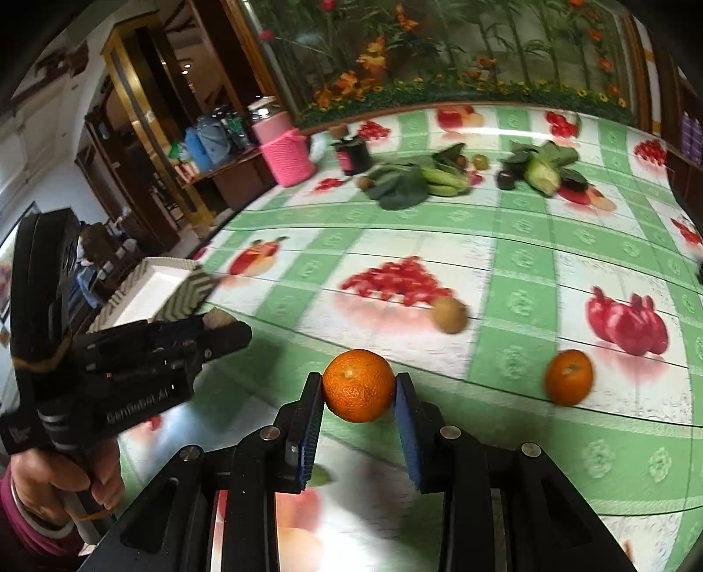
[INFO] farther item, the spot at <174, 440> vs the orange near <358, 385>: the spot at <174, 440>
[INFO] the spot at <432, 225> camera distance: 25.6 cm
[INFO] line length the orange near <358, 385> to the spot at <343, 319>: 10.8 cm
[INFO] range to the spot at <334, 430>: 15.3 cm
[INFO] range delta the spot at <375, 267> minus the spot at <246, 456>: 17.3 cm
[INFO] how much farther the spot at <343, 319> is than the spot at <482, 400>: 7.3 cm
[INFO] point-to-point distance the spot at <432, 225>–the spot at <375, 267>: 7.9 cm
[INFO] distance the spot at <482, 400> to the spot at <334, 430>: 8.9 cm
